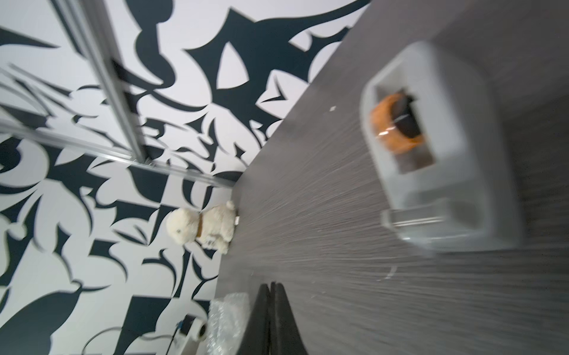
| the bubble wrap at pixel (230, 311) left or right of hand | Left. |
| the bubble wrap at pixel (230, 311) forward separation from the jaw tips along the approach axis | 0.14 m. |
